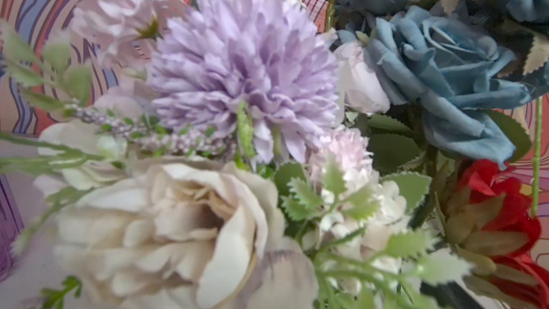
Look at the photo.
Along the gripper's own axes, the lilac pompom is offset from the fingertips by 1.8 centimetres left, 7.3 centimetres up and 1.7 centimetres forward.
